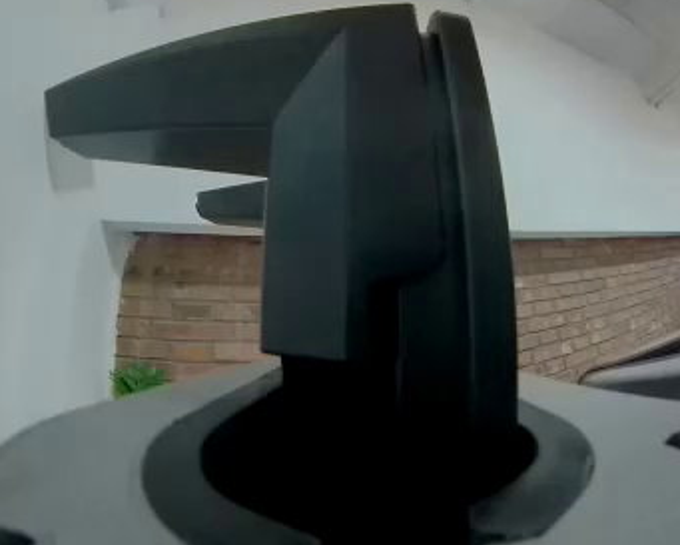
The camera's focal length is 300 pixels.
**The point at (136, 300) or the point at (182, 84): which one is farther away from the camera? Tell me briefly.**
I think the point at (136, 300).

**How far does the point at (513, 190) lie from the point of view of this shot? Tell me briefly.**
Roughly 39.8 inches from the viewpoint.

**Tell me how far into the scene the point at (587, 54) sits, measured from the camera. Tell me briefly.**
Roughly 65.3 inches from the viewpoint.

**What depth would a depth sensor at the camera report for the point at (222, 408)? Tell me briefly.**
The depth is 2.9 inches.

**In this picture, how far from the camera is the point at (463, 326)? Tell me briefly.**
Close to 2.6 inches.

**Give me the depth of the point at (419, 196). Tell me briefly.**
It's roughly 2.6 inches from the lens.

